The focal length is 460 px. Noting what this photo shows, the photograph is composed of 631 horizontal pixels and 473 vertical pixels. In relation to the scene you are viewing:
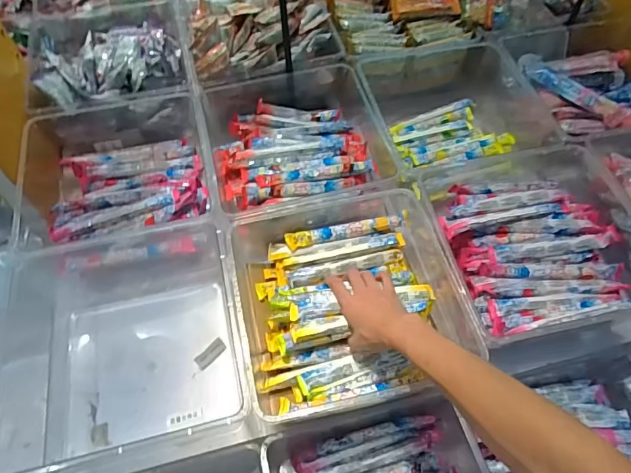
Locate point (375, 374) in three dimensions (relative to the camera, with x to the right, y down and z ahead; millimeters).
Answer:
(85, 194, 647)

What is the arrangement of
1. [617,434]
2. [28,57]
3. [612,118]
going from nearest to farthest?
[617,434], [612,118], [28,57]

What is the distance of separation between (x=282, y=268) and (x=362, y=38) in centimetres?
51.3

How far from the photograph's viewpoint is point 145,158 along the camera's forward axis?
0.877 meters

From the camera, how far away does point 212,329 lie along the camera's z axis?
2.575ft

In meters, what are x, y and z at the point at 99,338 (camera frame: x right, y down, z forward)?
(-0.348, 0.165, 0.741)

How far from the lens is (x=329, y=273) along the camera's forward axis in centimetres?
72.3

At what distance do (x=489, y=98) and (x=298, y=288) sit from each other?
0.667m

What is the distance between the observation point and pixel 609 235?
0.702 metres

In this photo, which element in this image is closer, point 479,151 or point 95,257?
point 95,257

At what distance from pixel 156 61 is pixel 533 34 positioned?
2.571 ft

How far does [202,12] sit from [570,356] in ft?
3.338

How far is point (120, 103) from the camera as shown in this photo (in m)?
0.863

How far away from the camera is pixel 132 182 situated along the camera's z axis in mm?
824

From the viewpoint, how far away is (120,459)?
2.142 feet

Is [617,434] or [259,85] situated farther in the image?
[259,85]

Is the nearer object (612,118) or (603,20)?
(612,118)

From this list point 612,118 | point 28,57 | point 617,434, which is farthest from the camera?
point 28,57

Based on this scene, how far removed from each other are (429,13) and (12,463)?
1142mm

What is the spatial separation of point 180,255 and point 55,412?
11.81 inches

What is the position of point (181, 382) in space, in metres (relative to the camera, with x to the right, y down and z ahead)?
(-0.214, 0.234, 0.737)

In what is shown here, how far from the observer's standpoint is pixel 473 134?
3.113ft

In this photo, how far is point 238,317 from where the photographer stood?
2.003ft
